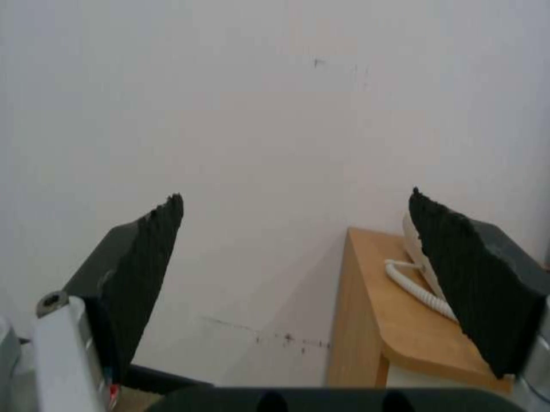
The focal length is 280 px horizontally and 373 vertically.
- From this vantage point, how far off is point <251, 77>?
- 0.620 m
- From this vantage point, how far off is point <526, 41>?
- 0.549 m
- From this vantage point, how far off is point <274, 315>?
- 0.737 m
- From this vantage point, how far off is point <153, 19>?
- 0.618 m
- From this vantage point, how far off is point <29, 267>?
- 0.788 m
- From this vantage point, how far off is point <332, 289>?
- 0.703 m
